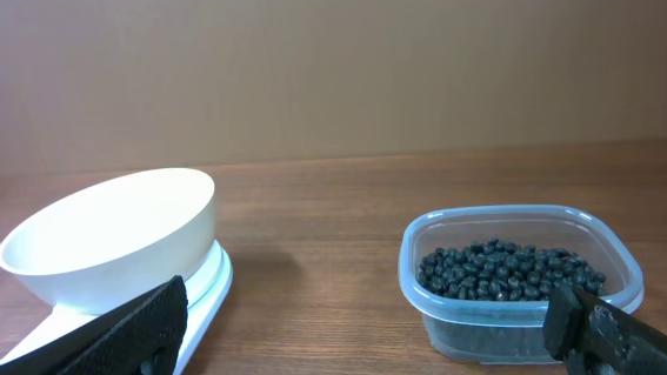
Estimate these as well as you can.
- the white bowl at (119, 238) fingertip range (centimeters): 40.2
- lateral correction for the white scale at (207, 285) (centimeters; positive means right): -15.1
- remaining stroke from the fingertips to the white scale (centimeters): 19.4
